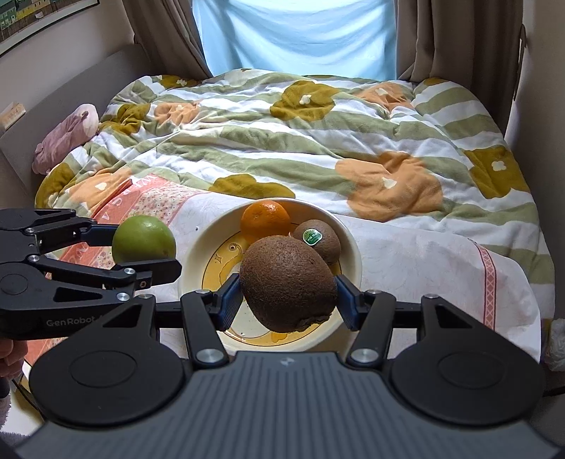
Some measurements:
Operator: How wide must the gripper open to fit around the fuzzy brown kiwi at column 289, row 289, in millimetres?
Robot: 43 millimetres
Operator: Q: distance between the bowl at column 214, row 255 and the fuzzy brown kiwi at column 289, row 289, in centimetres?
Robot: 22.7 centimetres
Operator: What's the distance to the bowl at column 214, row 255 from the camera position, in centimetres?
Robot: 32.3 centimetres
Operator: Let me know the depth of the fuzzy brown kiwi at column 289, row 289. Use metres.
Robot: 0.116 metres
